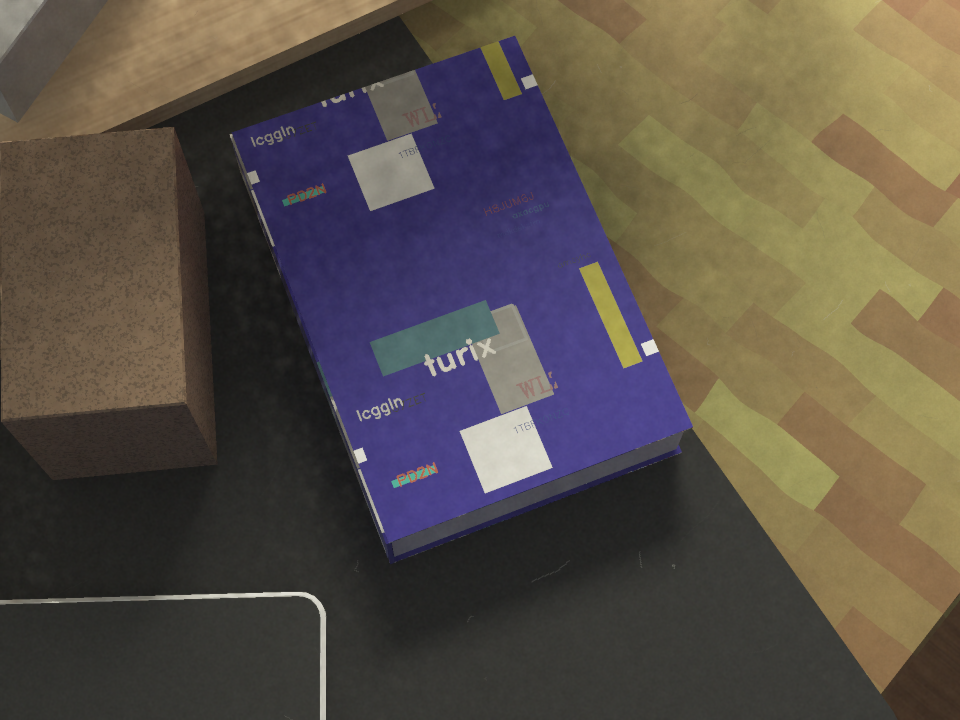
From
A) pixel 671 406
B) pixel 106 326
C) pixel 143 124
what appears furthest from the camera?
pixel 143 124

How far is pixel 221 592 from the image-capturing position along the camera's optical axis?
25.26 inches

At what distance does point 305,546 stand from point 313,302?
0.095 meters

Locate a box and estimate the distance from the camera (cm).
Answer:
(105, 305), 59.6 cm

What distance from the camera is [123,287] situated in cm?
59.8

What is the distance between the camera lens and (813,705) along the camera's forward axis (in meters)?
0.630

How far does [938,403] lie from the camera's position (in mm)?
671

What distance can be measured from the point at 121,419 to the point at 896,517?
0.301 meters

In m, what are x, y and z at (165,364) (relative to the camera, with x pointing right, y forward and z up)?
(-0.111, 0.589, -0.002)

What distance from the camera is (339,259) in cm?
65.0

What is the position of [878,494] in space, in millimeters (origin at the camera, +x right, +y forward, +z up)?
(158, 658, -53)

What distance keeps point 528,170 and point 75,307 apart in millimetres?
187

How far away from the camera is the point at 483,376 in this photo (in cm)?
63.5

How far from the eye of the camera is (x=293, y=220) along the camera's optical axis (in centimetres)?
65.5

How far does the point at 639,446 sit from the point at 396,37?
220mm

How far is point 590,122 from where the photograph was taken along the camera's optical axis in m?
0.712

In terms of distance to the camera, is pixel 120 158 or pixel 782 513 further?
pixel 782 513

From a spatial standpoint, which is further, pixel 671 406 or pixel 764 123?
pixel 764 123
